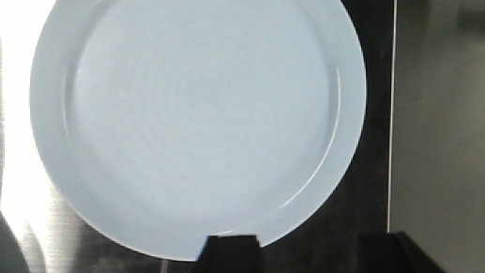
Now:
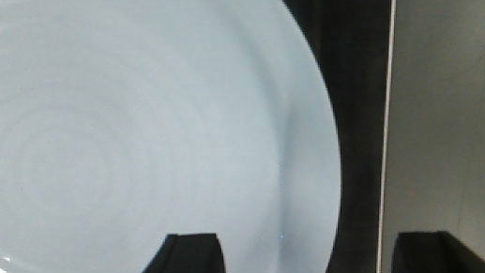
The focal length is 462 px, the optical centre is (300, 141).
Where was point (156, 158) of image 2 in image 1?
[251, 88]
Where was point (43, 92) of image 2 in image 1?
[190, 49]
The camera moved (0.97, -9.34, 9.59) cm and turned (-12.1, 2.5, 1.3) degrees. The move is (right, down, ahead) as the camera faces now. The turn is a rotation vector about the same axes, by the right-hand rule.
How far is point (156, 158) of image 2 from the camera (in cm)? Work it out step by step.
Match in image 1: (251, 88)
Lens distortion: small
Without the rotation = (251, 88) rotated by (12.1, -2.5, -1.3) degrees = (225, -14)
Shift in y = -14 − 158 = -172 px
Pixels from centre = -14 − 141 = -155 px
Depth = (focal length × move down − pixels from centre × move ahead) / shift = (462 × (-9.34) − (-155) × 9.59) / (-172) = (-4315.08 − (-1486.45)) / (-172) = -2828.63 / (-172) = 16.4 cm
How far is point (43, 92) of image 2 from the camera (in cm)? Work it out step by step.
Match in image 1: (190, 49)
Lens distortion: small
Without the rotation = (190, 49) rotated by (12.1, -2.5, -1.3) degrees = (157, -57)
Shift in y = -57 − 92 = -149 px
Pixels from centre = -57 − 141 = -198 px
Depth = (focal length × move down − pixels from centre × move ahead) / shift = (462 × (-9.34) − (-198) × 9.59) / (-149) = (-4315.08 − (-1898.82)) / (-149) = -2416.26 / (-149) = 16.2 cm
